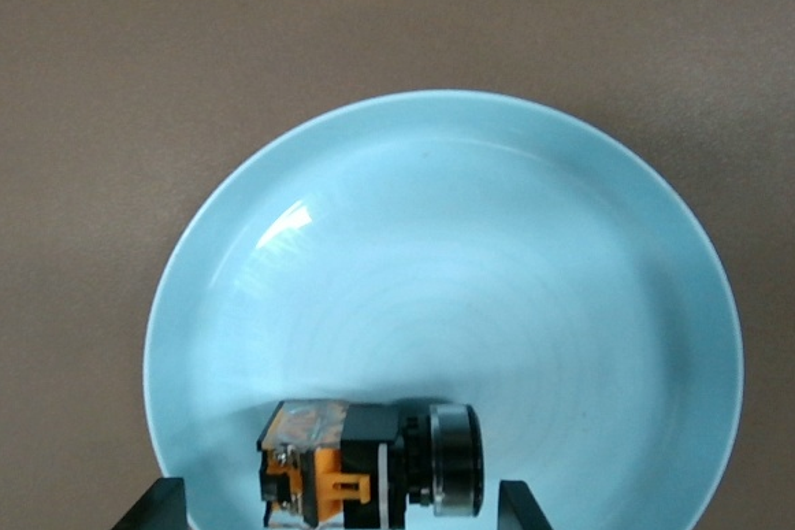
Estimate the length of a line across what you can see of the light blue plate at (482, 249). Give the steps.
True span: about 18.3 cm
Opposite edges: (153, 443), (726, 276)
Apparent span = sqrt((726 - 153)^2 + (443 - 276)^2) = 597 px
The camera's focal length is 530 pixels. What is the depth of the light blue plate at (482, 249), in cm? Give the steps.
Distance = focal length * true span / apparent span = 530 * 18.3 / 597 = 16.2 cm
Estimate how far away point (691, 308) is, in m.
0.162
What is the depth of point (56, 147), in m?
0.175
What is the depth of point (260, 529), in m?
0.190
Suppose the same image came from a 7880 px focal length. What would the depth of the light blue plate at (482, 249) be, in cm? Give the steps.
Distance = focal length * true span / apparent span = 7880 * 18.3 / 597 = 241.5 cm
